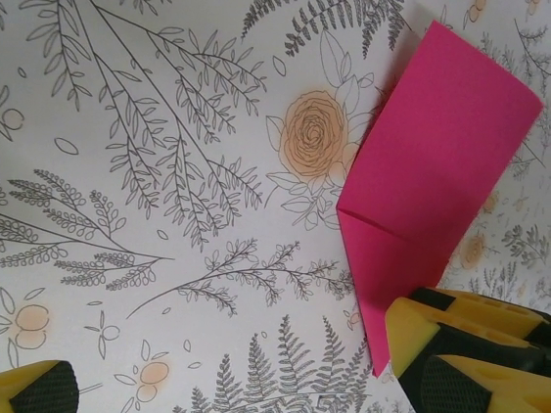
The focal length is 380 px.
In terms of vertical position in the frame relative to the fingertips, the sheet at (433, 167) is further up.
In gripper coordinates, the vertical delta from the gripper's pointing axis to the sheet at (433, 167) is 0.5 inches up.
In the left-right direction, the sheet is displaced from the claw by 4.1 inches right.
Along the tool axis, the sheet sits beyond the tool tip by 5.4 inches.
